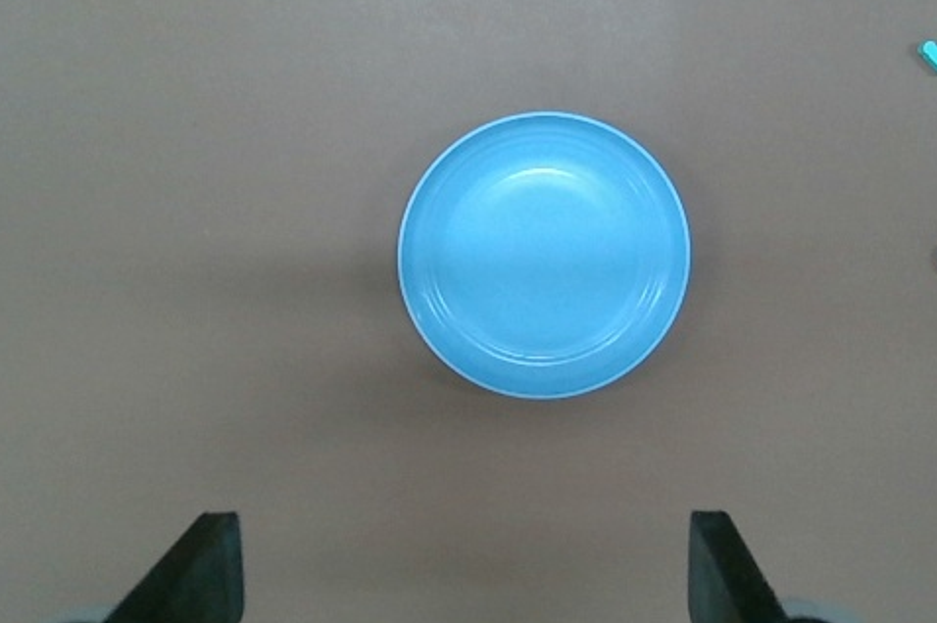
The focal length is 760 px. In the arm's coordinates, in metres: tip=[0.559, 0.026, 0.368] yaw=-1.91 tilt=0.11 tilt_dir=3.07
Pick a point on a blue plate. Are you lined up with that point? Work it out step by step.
Blue plate: pixel (542, 251)
Where the gripper would land: (484, 226)
Gap right in the picture ≈ 0.040 m
Gap up in the picture ≈ -0.019 m
Picture right, in the arm's axes = (cos(yaw), sin(yaw)) = (cos(-1.91), sin(-1.91)) = (-0.333, -0.943)
Picture up, in the arm's axes = (-sin(yaw), cos(yaw)) = (0.943, -0.333)
Move = gap right · picture right + gap up · picture up = 0.040 · (-0.333, -0.943) + (-0.019) · (0.943, -0.333) = (-0.031, -0.031) m
New position = tip + move = (0.559, 0.026) + (-0.031, -0.031) = (0.528, -0.005) m
Distance to move = √((-0.031)² + (-0.031)²) = 0.044 m
Lined up (within 0.02 m)? 0.044 ≥ 0.02, so no
